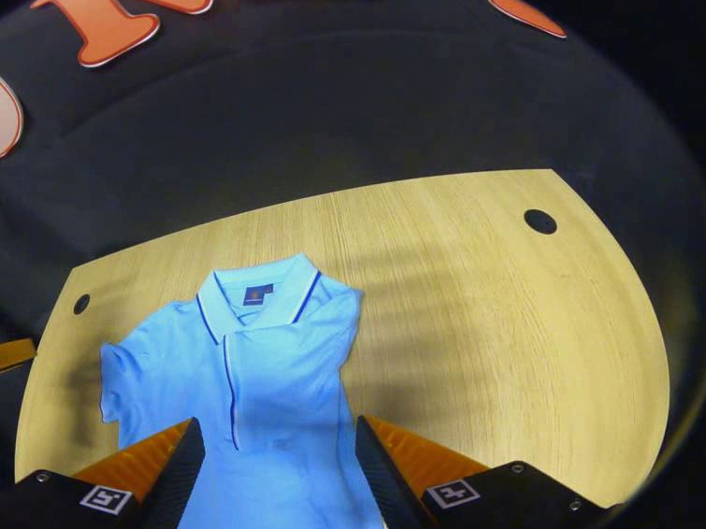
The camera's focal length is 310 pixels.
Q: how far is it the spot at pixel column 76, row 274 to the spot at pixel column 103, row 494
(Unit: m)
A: 0.736m
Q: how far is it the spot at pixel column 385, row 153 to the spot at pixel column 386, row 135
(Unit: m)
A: 0.039m
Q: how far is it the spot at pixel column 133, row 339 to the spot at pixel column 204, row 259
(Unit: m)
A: 0.187m
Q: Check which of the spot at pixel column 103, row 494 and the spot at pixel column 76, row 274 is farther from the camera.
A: the spot at pixel column 76, row 274
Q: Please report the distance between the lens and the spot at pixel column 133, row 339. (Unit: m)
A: 0.340m
